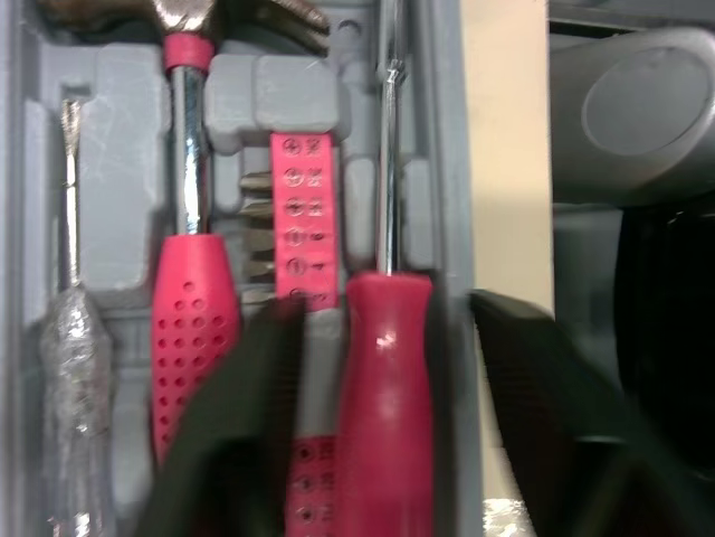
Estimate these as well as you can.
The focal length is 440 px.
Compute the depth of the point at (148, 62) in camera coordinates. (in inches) 4.3 in
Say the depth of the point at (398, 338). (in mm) 90 mm
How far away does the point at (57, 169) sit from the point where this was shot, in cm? 10.8 cm
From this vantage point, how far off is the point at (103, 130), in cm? 10.8 cm
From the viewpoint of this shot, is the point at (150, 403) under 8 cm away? No
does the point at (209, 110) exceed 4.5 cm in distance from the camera Yes
